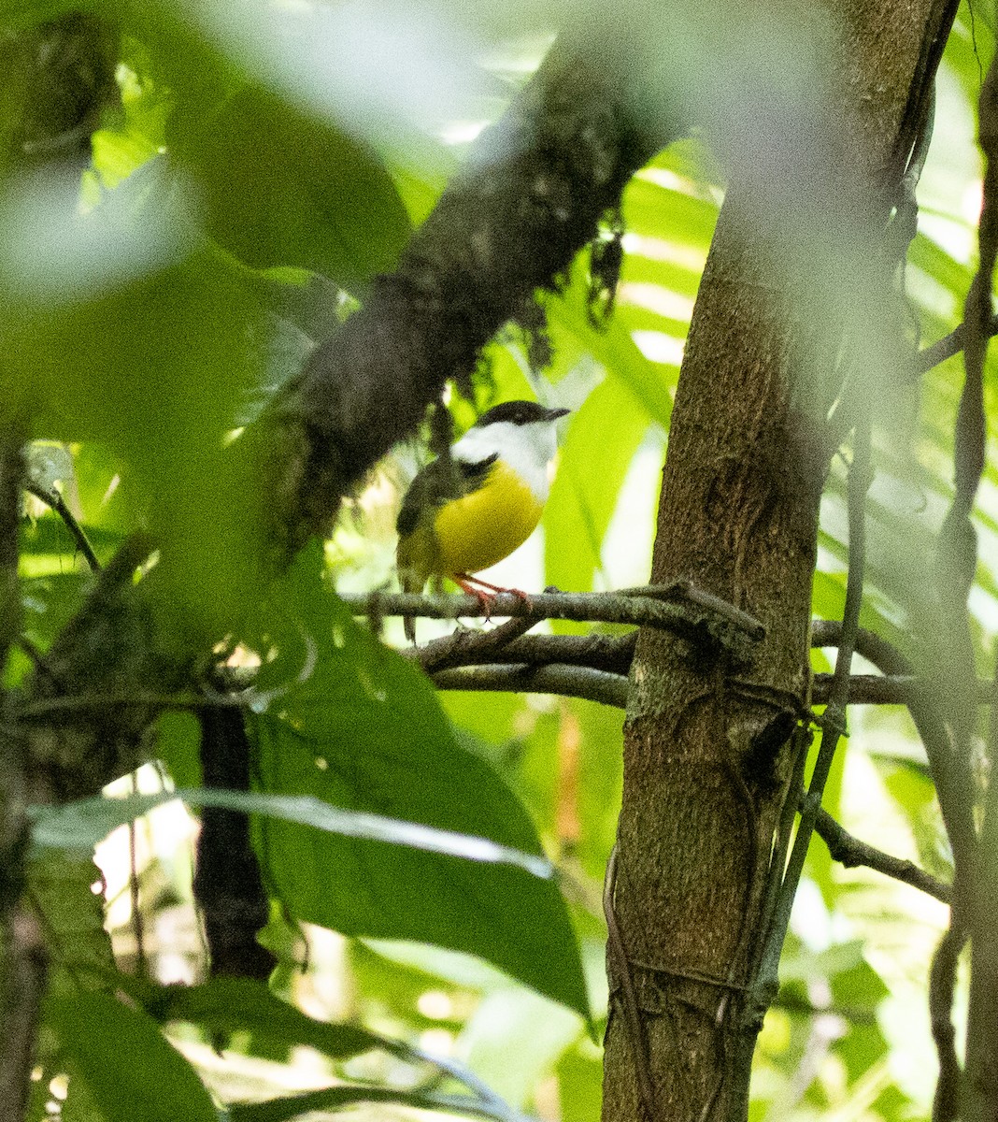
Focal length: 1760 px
<question>Tell me the distance between the spot at (715, 823) and the bird located at (477, 501).</question>
<answer>31.6 centimeters</answer>
<question>what is distance of the bird located at (477, 501) to the camera</question>
<answer>69.3 centimeters</answer>
<question>Please determine how far apart the spot at (731, 758) and the spot at (719, 961) are.</question>
<answer>4.5 centimeters</answer>
<question>Where along the depth axis is the spot at (731, 758), counting from the camera?</question>
<answer>39.2 centimeters</answer>
<question>What's the distance to the spot at (715, 823) from the camera position?</question>
<answer>39.3 centimeters</answer>
<question>the camera and the spot at (700, 769) more than 50 centimeters apart? True or false?</question>
<answer>false</answer>
